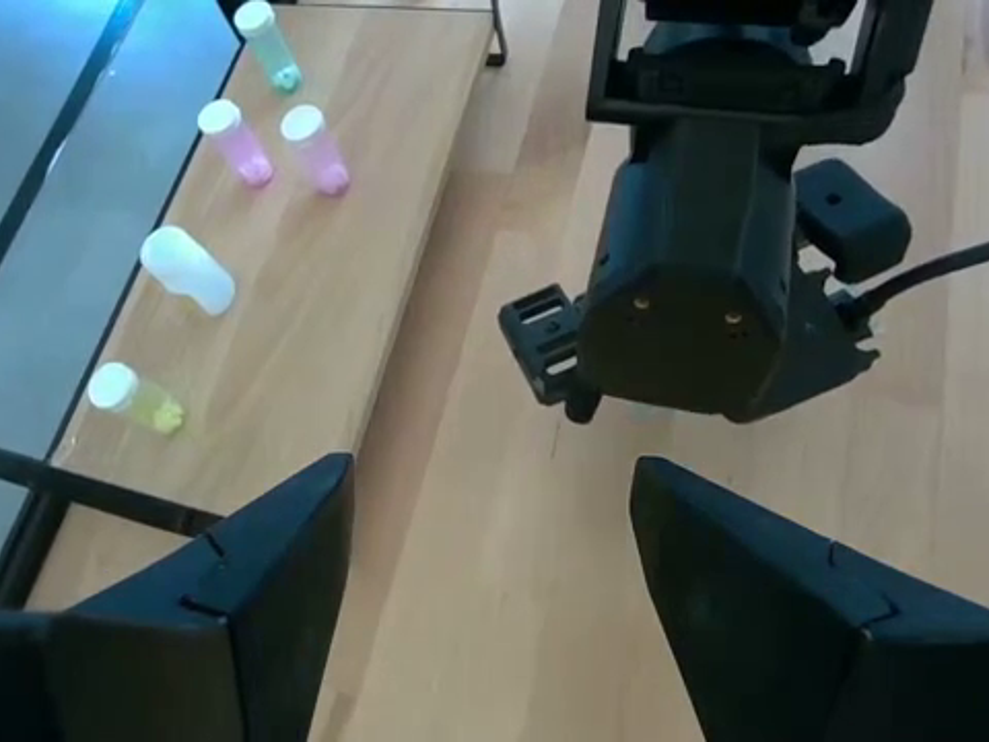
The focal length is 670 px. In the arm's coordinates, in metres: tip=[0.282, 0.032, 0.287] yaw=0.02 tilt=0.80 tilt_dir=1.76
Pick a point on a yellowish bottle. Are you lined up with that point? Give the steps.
Yellowish bottle: at (124, 394)
Spot straight below the gripper: (546, 630)
Error right in the image ≈ -0.219 m
Error up in the image ≈ 0.117 m
Image right, in the arm's axes = (cos(yaw), sin(yaw)) = (cos(0.02), sin(0.02)) = (1.000, 0.020)
Image up, in the arm's axes = (-sin(yaw), cos(yaw)) = (-0.020, 1.000)
Move = error right × image right + error up × image up = -0.219 × (1.000, 0.020) + 0.117 × (-0.020, 1.000) = (-0.221, 0.113) m
Goal = tip + move = (0.282, 0.032) + (-0.221, 0.113) = (0.061, 0.145) m
Length of the move = √((-0.221)² + 0.113²) = 0.248 m
Lined up (within 0.02 m)? 0.248 ≥ 0.02, so no
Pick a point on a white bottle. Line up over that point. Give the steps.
White bottle: at (178, 260)
Spot straight below the gripper: (546, 630)
Error right in the image ≈ -0.198 m
Error up in the image ≈ 0.201 m
Image right, in the arm's axes = (cos(yaw), sin(yaw)) = (cos(0.02), sin(0.02)) = (1.000, 0.020)
Image up, in the arm's axes = (-sin(yaw), cos(yaw)) = (-0.020, 1.000)
Move = error right × image right + error up × image up = -0.198 × (1.000, 0.020) + 0.201 × (-0.020, 1.000) = (-0.202, 0.197) m
Goal = tip + move = (0.282, 0.032) + (-0.202, 0.197) = (0.080, 0.229) m
Length of the move = √((-0.202)² + 0.197²) = 0.282 m
Already lined up (within 0.02 m)? 0.282 ≥ 0.02, so no
